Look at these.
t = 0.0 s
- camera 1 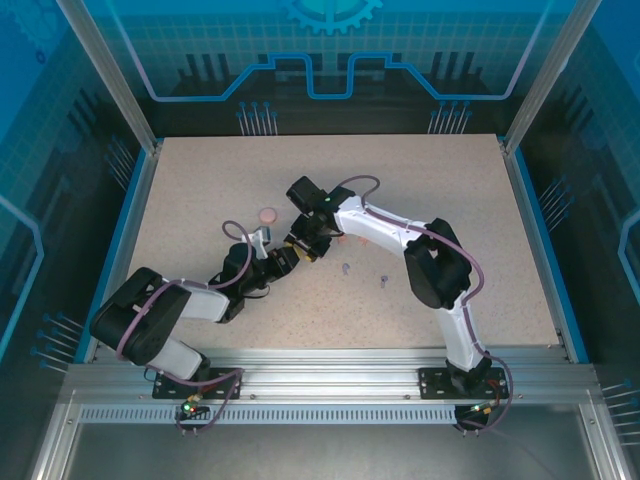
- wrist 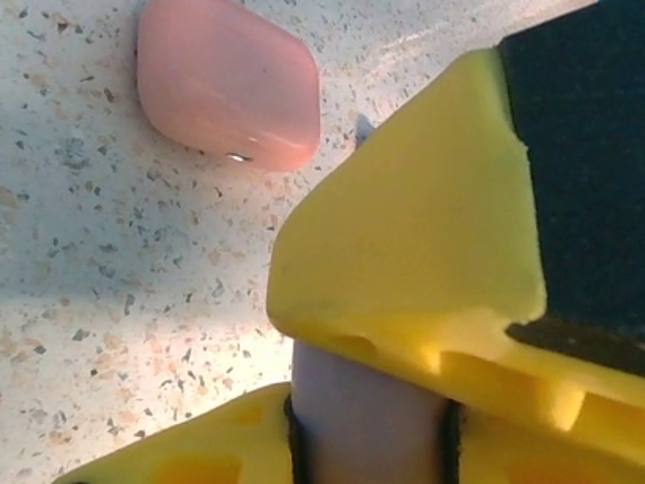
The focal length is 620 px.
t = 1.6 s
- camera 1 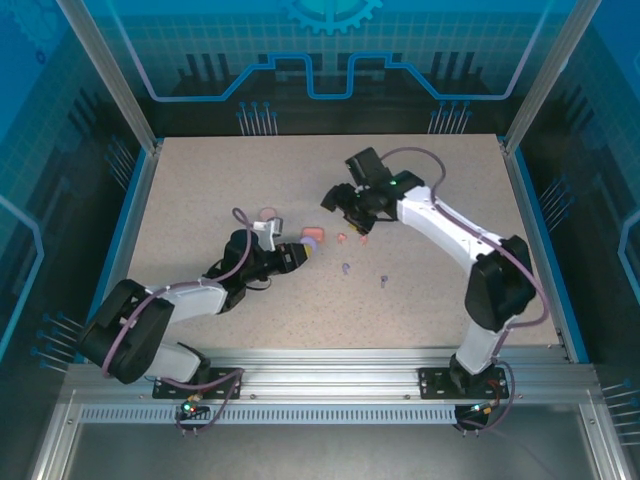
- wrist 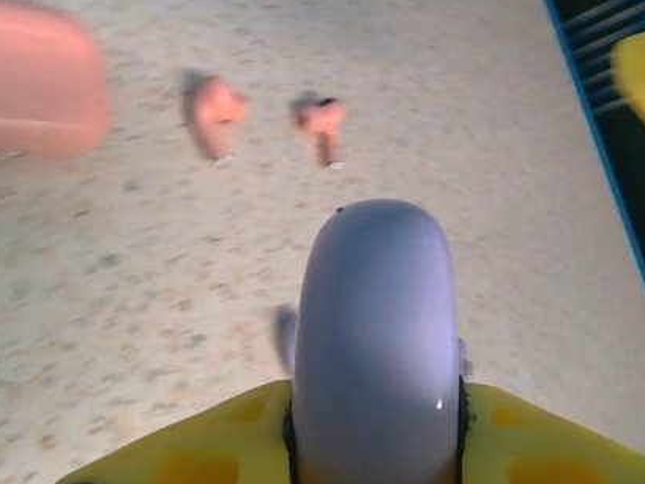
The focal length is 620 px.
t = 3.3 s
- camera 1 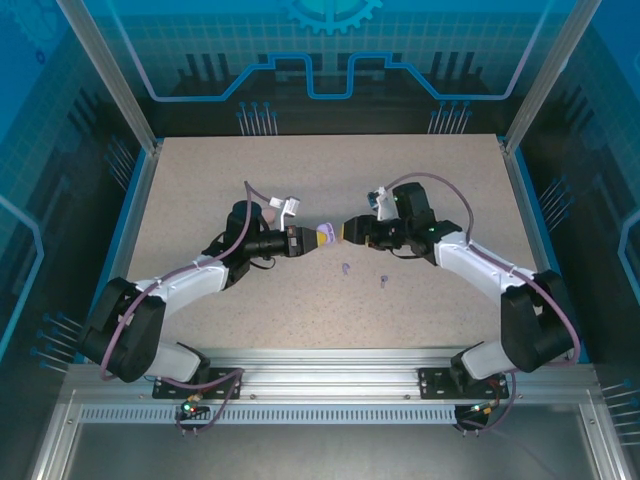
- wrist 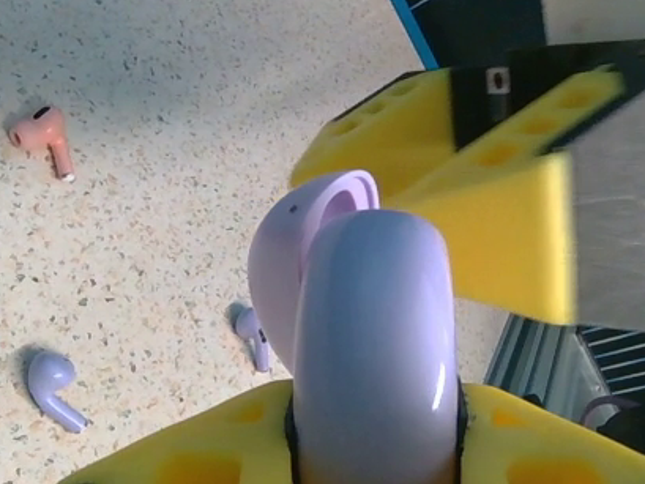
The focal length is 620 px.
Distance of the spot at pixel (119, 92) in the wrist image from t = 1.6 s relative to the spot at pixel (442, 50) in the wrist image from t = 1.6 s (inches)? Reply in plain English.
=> It's about 10.3 in.
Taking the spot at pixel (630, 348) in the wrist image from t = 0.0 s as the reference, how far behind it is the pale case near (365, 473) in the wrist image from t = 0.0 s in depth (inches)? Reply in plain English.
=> The pale case near (365, 473) in the wrist image from t = 0.0 s is 1.2 in farther back.
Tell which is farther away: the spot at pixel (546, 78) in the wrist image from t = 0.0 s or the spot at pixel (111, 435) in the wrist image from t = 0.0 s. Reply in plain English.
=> The spot at pixel (111, 435) in the wrist image from t = 0.0 s, by depth.
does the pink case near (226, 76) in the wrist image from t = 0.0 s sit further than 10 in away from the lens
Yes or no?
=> No
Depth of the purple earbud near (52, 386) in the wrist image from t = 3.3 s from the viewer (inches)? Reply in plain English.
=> Around 9.2 in.
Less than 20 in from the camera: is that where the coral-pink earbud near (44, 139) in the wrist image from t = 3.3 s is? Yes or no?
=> Yes
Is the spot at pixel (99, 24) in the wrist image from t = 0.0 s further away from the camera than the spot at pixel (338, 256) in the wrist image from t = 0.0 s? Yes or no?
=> Yes
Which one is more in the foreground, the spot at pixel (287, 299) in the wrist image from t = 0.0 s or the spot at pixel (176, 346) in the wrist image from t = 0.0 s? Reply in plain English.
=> The spot at pixel (287, 299) in the wrist image from t = 0.0 s is nearer.
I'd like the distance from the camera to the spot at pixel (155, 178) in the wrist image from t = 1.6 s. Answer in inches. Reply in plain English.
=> 8.3 in, roughly.
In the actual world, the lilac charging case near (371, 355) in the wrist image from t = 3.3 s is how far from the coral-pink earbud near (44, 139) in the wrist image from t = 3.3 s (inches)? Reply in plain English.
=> About 9.1 in.
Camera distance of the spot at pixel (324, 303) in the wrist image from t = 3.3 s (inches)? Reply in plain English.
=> Approximately 2.9 in.
